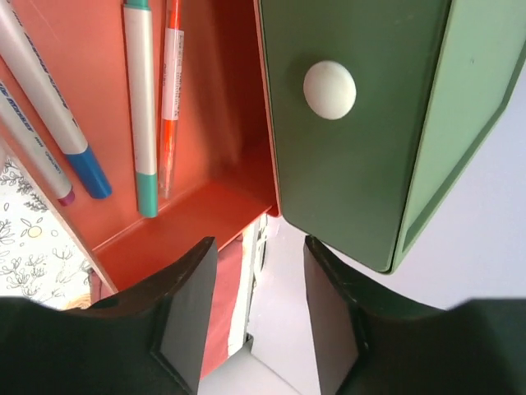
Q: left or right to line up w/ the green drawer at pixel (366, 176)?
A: right
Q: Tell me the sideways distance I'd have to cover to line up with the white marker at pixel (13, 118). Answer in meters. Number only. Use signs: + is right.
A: -0.102
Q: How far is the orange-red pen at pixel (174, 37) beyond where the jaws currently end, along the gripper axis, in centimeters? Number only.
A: 9.5
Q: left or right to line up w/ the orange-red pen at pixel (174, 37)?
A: left
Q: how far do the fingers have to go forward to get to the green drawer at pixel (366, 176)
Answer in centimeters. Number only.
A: 1.6
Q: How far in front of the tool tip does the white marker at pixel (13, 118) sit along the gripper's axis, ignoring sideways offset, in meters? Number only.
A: 0.028
